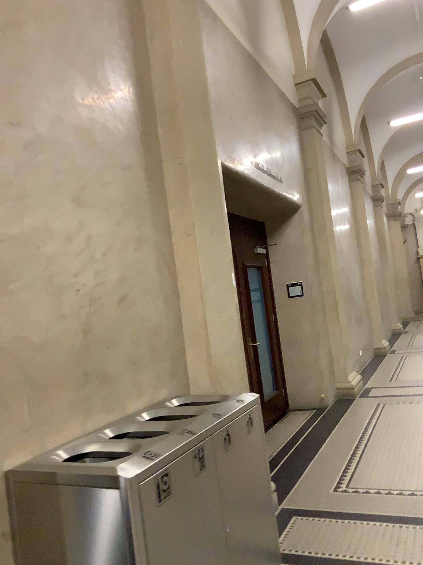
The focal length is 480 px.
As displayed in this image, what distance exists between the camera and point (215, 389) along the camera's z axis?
310cm

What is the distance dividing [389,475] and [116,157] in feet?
10.2

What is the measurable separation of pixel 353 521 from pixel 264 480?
40.7 inches

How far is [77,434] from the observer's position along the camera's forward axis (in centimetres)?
216

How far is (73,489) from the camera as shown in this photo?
164cm

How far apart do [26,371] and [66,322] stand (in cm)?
32

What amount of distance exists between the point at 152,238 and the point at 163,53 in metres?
1.30

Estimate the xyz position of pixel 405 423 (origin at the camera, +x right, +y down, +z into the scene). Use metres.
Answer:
(2.01, 1.47, 4.98)

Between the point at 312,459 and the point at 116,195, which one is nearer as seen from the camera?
the point at 116,195

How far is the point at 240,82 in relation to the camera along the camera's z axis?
15.9ft

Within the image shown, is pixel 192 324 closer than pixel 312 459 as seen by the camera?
Yes

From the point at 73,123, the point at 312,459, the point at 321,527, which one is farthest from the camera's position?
the point at 312,459

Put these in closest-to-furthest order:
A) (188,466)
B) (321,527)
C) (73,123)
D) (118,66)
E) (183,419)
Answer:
1. (188,466)
2. (183,419)
3. (73,123)
4. (118,66)
5. (321,527)

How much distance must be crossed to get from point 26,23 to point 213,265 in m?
1.77

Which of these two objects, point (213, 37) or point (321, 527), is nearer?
point (321, 527)

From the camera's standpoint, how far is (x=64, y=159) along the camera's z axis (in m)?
2.34

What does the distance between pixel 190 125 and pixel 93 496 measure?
2407 millimetres

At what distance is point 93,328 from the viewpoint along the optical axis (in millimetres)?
2364

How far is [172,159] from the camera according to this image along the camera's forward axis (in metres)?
3.14

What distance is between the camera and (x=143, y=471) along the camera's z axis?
5.34ft

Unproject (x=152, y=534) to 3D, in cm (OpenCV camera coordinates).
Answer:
(-20, 84, 160)

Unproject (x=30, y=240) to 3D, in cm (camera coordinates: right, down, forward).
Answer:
(-78, -18, 207)

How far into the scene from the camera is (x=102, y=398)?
2.36 m
